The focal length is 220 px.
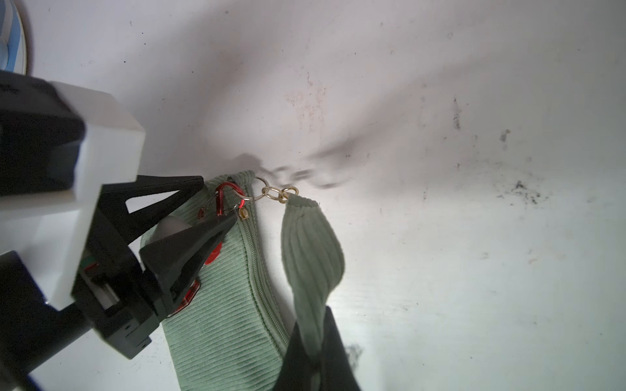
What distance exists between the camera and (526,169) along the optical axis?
149mm

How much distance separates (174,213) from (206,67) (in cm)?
14.7

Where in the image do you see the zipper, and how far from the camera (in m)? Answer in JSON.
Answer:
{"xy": [258, 270], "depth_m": 0.208}

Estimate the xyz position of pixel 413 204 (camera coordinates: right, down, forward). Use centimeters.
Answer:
(7.9, 0.9, 17.3)

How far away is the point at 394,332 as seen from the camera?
0.183 metres

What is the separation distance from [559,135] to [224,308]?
0.953 ft

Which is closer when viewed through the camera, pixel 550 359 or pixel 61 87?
pixel 61 87

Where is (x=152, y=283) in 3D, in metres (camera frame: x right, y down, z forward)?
(-0.099, 0.052, 0.134)

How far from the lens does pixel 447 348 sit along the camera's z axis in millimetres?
170

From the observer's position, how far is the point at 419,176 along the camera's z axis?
171 millimetres

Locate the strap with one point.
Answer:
(311, 243)

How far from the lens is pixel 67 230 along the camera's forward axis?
9.1 centimetres

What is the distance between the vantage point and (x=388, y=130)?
17.7 cm

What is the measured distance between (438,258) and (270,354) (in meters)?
0.161

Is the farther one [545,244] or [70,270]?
[545,244]

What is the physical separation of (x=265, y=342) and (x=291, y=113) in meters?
0.195

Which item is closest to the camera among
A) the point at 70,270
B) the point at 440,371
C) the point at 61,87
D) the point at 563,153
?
the point at 61,87

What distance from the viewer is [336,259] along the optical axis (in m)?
0.087

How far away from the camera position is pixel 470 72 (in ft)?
0.516
